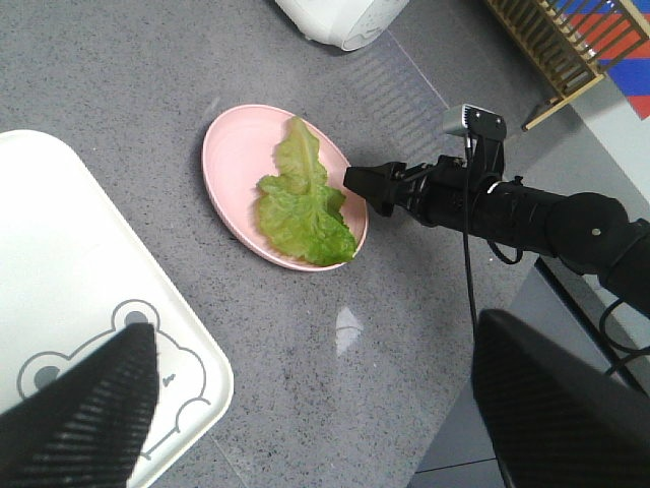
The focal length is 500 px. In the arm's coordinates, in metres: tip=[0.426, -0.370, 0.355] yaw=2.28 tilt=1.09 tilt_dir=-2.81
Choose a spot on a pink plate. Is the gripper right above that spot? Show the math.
Pink plate: pixel (240, 142)
Going straight down, the gripper lands at: (42, 480)
Gap right in the picture ~ 0.102 m
Gap up in the picture ~ 0.323 m
Picture right, in the arm's axes = (cos(yaw), sin(yaw)) = (cos(2.28), sin(2.28)) = (-0.651, 0.759)
Picture up, in the arm's axes = (-sin(yaw), cos(yaw)) = (-0.759, -0.651)
Move = gap right * picture right + gap up * picture up = 0.102 * (-0.651, 0.759) + 0.323 * (-0.759, -0.651) = (-0.312, -0.133) m
New position = tip + move = (0.426, -0.370) + (-0.312, -0.133) = (0.114, -0.503) m
Length of the move = sqrt((-0.312)**2 + (-0.133)**2) = 0.339 m
Lined up (within 0.02 m)? 0.339 >= 0.02, so no
